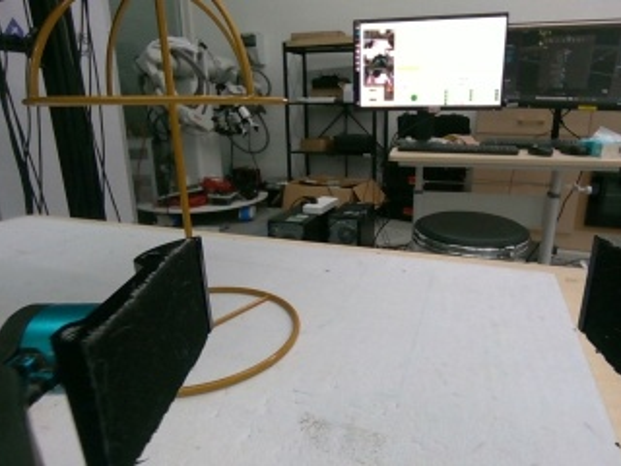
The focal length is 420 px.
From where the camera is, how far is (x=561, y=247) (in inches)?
89.71

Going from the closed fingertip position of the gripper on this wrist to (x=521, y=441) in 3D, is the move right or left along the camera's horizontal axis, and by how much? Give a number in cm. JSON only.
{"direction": "right", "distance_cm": 9.4}

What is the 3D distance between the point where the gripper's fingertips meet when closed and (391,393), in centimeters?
18.1

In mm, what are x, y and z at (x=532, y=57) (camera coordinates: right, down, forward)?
(878, -696, 1584)

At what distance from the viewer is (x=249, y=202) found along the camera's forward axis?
309.2cm

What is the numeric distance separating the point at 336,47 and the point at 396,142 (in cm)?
160.6

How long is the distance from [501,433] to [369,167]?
125.07 inches

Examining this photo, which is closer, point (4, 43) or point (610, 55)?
point (4, 43)

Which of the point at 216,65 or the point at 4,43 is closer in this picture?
the point at 4,43

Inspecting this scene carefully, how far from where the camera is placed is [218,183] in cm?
310.4

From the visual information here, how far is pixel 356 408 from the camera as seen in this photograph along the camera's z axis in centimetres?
25.1

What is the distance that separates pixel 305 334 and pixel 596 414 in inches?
7.95

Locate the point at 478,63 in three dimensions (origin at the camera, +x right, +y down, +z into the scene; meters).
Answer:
(0.663, -0.671, 1.603)

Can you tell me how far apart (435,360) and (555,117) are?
5.825ft

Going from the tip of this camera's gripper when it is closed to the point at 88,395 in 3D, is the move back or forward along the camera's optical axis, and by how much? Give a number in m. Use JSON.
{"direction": "back", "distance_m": 0.052}

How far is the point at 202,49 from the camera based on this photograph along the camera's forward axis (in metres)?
2.972

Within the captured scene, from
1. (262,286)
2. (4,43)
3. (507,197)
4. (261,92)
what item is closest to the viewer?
(262,286)

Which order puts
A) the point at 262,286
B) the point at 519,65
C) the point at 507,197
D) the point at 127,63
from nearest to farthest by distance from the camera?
the point at 262,286
the point at 519,65
the point at 507,197
the point at 127,63

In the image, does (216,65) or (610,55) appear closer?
(610,55)

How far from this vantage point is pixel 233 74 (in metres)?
3.382

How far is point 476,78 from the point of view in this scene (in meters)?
1.620

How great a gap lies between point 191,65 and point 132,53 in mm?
425

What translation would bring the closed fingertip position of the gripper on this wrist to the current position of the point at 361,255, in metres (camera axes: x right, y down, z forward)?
(0.044, 0.021, 0.397)

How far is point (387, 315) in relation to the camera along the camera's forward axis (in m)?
0.360

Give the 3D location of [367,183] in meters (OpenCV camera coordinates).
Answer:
(0.398, -0.340, 2.876)

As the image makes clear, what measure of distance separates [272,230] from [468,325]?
4.843 ft

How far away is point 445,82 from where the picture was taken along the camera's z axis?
1662mm
